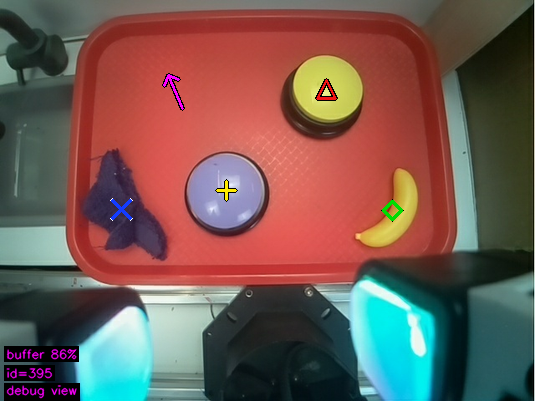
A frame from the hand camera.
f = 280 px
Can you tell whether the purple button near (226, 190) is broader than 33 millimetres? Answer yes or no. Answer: yes
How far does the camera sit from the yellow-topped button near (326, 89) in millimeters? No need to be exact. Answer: about 268 millimetres
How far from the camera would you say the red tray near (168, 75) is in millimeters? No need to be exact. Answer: about 306 millimetres
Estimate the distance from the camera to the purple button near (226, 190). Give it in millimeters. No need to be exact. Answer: about 261 millimetres
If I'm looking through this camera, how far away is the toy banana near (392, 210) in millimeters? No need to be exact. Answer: about 288 millimetres
